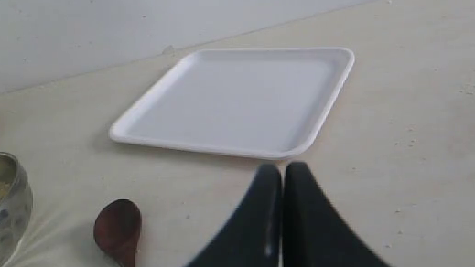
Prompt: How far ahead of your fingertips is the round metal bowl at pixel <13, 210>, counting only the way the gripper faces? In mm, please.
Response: 231 millimeters

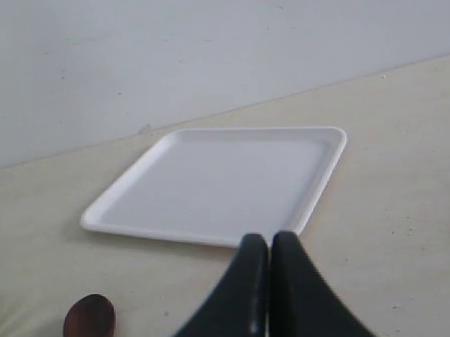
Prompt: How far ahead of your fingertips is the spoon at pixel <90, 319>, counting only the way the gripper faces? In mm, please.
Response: 217 millimeters

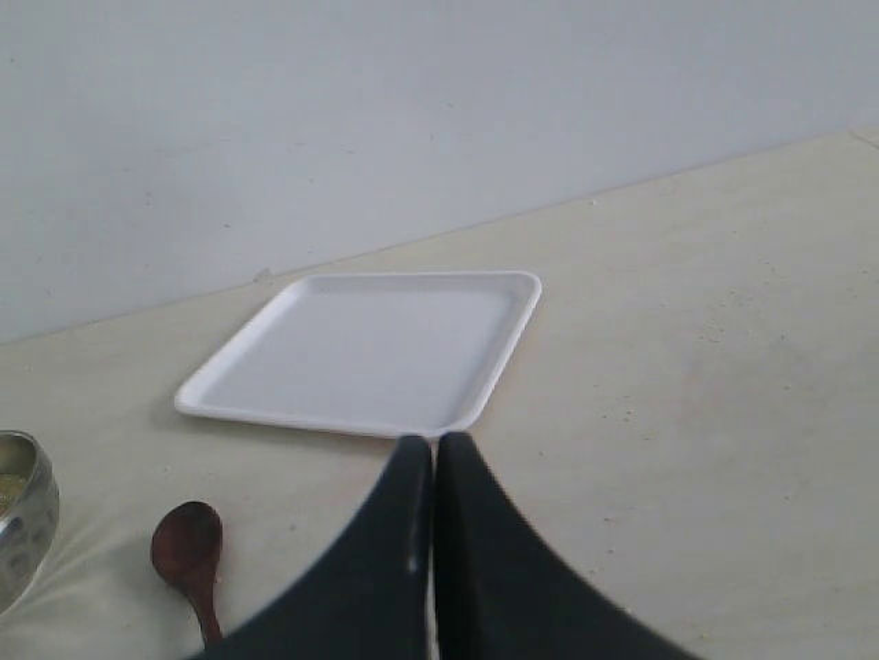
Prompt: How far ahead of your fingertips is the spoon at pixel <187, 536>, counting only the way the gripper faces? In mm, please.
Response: 221 millimeters

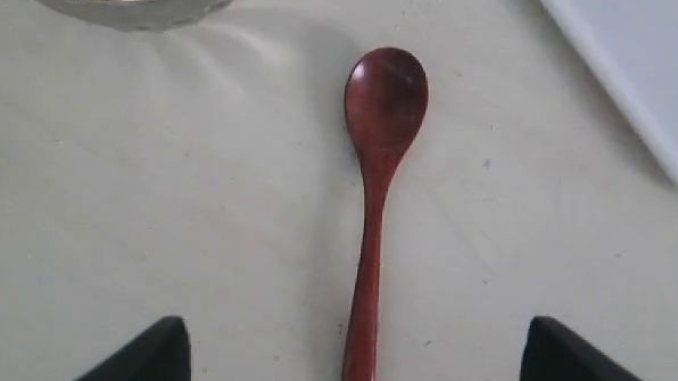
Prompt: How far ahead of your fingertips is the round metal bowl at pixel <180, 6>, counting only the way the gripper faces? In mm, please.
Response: 156 millimeters

